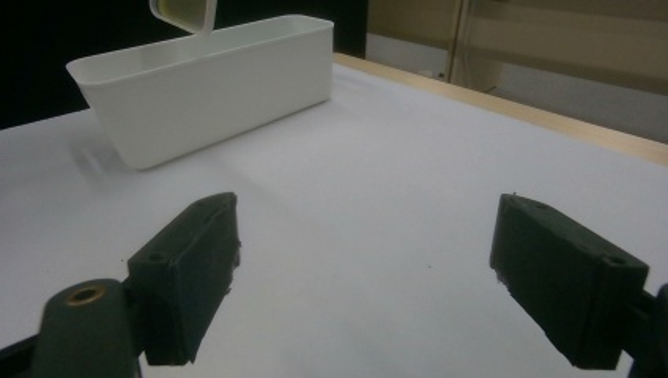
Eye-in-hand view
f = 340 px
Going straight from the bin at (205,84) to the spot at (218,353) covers 9.6 inches.
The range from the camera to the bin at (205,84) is 12.9 inches.
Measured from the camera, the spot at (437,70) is 78.3 inches away.
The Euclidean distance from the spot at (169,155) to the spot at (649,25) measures 61.4 inches.
